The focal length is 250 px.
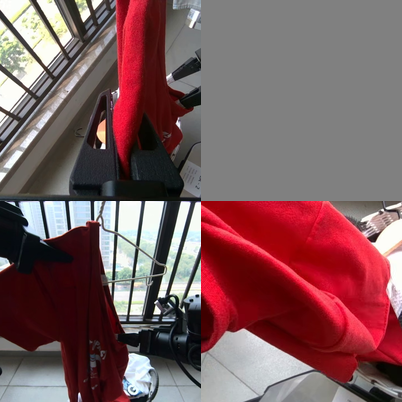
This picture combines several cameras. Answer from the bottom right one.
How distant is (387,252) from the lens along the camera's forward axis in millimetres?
506

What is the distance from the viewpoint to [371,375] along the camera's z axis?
0.493 metres

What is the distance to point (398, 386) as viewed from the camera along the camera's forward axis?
48.5 cm

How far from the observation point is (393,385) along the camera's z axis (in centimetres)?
48.4
